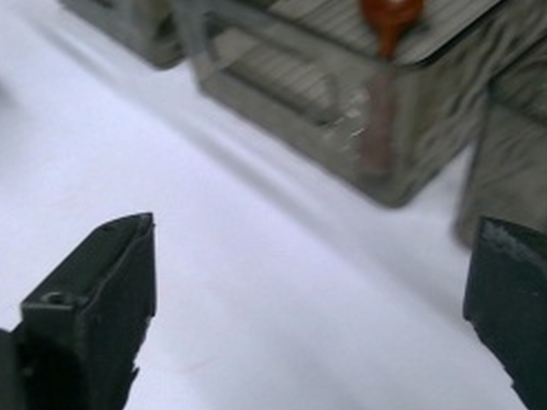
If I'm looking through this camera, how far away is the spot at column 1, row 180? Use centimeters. 26.7 cm from the camera.
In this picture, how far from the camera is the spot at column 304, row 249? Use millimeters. 212 mm from the camera.
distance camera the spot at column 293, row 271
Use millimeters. The depth is 206 mm.
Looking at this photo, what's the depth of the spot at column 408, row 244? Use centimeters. Close to 20.7 cm.
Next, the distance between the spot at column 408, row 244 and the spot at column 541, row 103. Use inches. That's roughly 3.3 in.
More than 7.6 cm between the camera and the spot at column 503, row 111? Yes.
